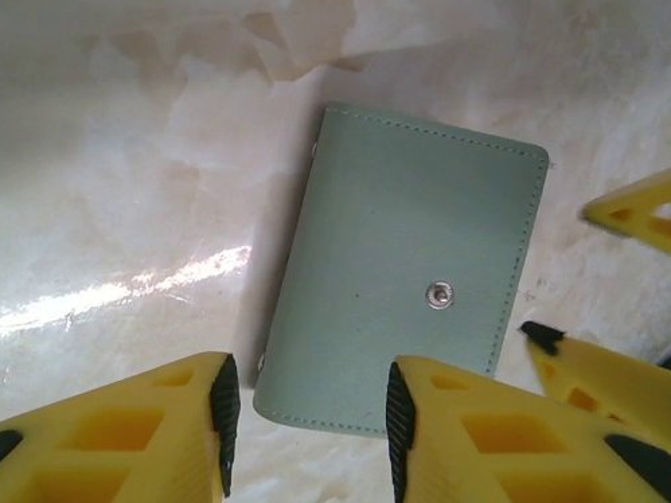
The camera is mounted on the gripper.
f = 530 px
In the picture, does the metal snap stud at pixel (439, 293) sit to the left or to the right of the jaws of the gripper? right
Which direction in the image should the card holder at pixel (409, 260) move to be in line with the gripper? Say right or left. left
